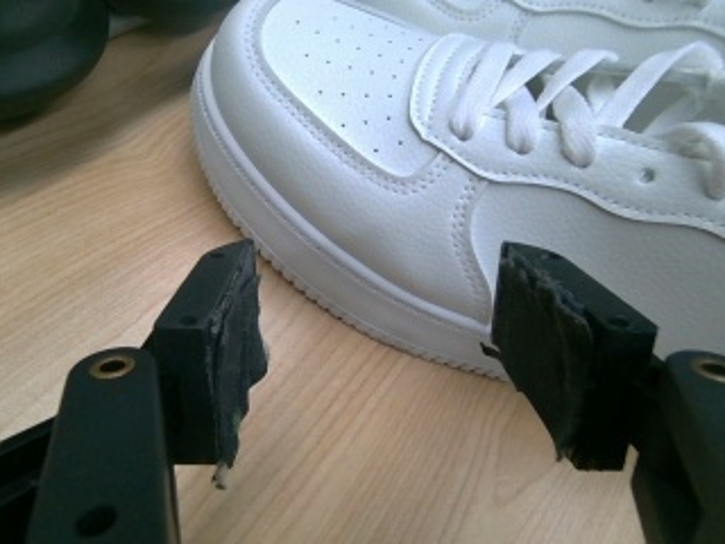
* **the spot at (549, 497) depth:** 173mm
* **viewer distance to the spot at (649, 26):** 176mm
* **the spot at (567, 440) camera range:** 81mm
* **range the spot at (649, 26) to the spot at (50, 291):** 219mm
* **distance from camera to the spot at (701, 85):** 149mm
* **range to the spot at (50, 291):** 147mm
* **the spot at (701, 85)–the spot at (567, 440) distance:** 125mm
* **estimated 3D distance, the spot at (436, 313) to the spot at (291, 257):** 50mm
